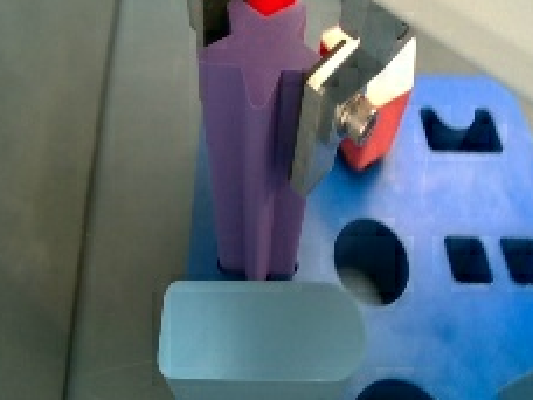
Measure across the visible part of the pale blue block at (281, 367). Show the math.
Physical size: about 4.8 cm
Opposite edges: (160, 367), (356, 367)
Apparent size = 356 - 160 = 196 px
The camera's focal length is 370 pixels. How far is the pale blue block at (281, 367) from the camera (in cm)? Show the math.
Distance from the camera = focal length * physical size / apparent size = 370 * 4.8 / 196 = 9.1 cm
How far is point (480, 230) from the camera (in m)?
0.22
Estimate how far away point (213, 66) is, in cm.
12.5
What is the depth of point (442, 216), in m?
0.22
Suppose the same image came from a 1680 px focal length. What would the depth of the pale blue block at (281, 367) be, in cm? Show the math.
Distance from the camera = focal length * physical size / apparent size = 1680 * 4.8 / 196 = 41.1 cm
